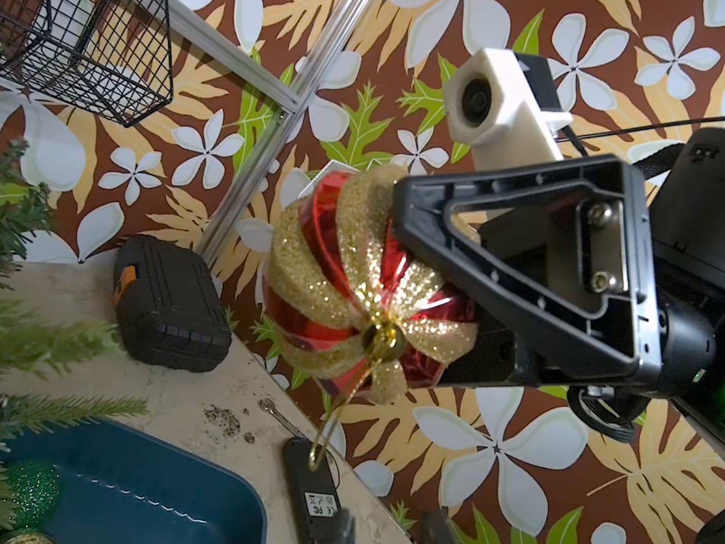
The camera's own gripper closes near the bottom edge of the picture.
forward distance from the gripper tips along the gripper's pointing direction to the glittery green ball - 0.18 meters.
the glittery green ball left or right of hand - Left.
